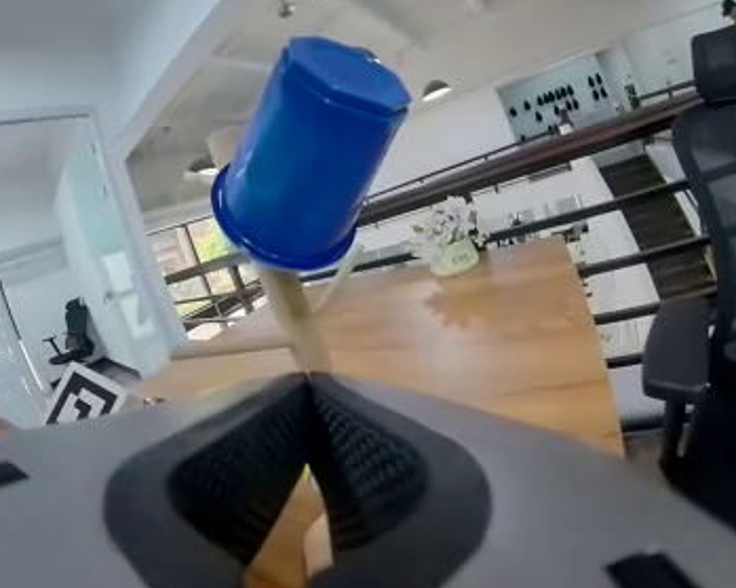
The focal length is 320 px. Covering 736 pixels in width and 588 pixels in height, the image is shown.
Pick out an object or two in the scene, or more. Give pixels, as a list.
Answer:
- blue cup [313,154]

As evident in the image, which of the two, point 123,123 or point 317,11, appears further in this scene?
point 317,11

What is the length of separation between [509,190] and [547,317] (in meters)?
6.919

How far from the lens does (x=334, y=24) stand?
374.9 centimetres

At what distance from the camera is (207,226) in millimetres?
6484

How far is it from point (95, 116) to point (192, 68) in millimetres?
1021

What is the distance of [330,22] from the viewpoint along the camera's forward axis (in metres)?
3.668

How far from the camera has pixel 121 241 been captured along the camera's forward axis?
1976 millimetres

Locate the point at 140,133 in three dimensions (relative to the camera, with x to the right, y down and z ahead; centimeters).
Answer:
(-189.0, -127.6, 199.2)

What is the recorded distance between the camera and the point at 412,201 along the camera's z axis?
3.663 feet

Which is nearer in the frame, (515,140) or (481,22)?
(481,22)

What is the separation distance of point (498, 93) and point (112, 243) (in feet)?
23.939

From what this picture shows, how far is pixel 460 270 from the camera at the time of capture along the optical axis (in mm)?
829

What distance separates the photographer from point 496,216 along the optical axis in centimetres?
683.4

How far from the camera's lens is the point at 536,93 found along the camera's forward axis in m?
6.263

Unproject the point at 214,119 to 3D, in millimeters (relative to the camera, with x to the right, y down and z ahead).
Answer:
(-3013, -3403, 5149)

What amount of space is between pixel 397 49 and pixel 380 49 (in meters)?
0.463

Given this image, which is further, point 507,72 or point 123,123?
point 507,72
